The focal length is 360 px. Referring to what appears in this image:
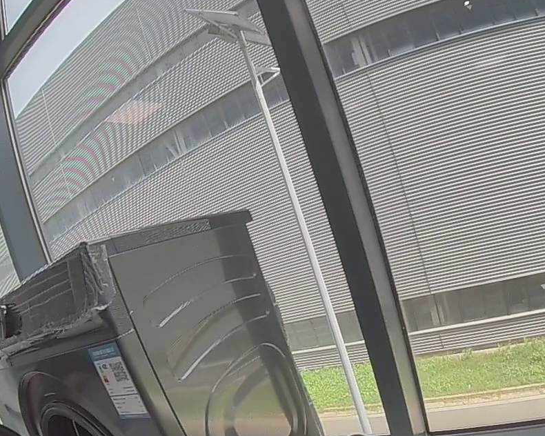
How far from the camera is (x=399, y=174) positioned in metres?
0.865

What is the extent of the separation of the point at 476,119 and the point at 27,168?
1870mm

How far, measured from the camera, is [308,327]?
3.319ft

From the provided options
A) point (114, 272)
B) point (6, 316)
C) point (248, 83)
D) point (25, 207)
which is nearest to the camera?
point (114, 272)

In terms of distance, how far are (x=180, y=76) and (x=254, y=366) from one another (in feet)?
3.046

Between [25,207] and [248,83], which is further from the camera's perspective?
[25,207]

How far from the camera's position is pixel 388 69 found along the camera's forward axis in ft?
2.777

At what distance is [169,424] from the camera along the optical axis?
420 mm

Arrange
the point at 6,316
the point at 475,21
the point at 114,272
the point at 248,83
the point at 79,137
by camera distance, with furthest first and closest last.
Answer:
the point at 79,137 > the point at 248,83 > the point at 475,21 > the point at 6,316 > the point at 114,272

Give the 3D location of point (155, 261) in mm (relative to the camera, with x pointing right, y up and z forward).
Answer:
(-169, -57, 511)

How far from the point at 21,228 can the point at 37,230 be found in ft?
0.259

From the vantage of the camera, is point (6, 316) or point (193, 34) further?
point (193, 34)

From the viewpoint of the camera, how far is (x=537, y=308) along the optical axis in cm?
73.3

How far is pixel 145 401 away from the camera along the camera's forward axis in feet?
1.357

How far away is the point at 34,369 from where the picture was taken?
54.7 centimetres

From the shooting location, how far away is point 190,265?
571 mm

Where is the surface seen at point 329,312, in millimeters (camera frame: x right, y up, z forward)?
(156, -259, 961)

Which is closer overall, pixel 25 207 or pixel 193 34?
pixel 193 34

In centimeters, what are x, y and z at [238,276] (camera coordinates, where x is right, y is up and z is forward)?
(-6.5, -10.8, 67.1)

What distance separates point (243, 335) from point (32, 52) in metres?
1.772

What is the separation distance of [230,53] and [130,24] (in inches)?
18.65

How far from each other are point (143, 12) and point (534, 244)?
1395mm

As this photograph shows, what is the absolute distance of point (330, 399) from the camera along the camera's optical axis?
39.61 inches
